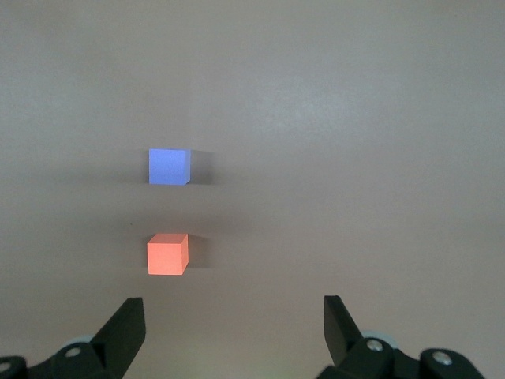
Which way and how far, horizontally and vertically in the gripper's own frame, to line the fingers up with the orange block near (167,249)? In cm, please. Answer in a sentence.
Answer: Move 14.1 cm left and 8.9 cm down.
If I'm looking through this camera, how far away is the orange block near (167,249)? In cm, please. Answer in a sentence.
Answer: Its depth is about 54.7 cm.
